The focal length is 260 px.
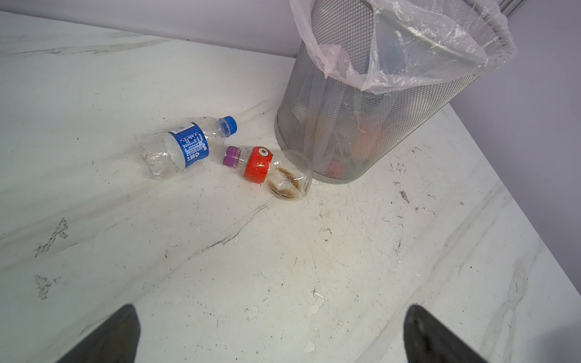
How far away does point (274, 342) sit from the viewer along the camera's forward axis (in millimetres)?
340

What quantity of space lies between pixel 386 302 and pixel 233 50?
1.867 feet

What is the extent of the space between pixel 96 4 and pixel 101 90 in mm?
208

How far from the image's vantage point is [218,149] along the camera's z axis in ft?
1.484

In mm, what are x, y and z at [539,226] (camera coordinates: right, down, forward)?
(622, 103, 705)

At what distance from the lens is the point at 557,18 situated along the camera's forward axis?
0.655 metres

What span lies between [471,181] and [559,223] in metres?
0.223

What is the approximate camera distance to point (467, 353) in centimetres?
7.6

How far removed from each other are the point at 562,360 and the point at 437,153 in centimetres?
40.9

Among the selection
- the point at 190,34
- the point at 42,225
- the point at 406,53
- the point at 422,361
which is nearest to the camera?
the point at 422,361

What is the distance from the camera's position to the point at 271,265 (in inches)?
15.22

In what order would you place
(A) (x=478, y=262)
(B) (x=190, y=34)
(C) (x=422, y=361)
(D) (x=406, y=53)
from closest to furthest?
(C) (x=422, y=361)
(D) (x=406, y=53)
(A) (x=478, y=262)
(B) (x=190, y=34)

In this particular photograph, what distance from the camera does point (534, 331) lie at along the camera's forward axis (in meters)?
0.501

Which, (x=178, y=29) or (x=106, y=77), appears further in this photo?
(x=178, y=29)

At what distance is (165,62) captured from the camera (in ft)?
1.670

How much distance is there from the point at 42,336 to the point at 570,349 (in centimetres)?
80.2

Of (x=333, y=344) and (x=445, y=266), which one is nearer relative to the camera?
(x=333, y=344)

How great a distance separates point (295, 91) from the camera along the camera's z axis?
42.6 cm

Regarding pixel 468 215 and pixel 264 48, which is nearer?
pixel 468 215

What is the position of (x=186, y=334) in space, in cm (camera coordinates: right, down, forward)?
(-12.4, 16.8, 30.9)

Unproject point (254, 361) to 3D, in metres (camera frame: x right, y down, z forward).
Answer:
(-0.044, 0.202, 0.322)

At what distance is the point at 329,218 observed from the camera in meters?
0.462

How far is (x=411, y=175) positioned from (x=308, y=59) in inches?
14.40
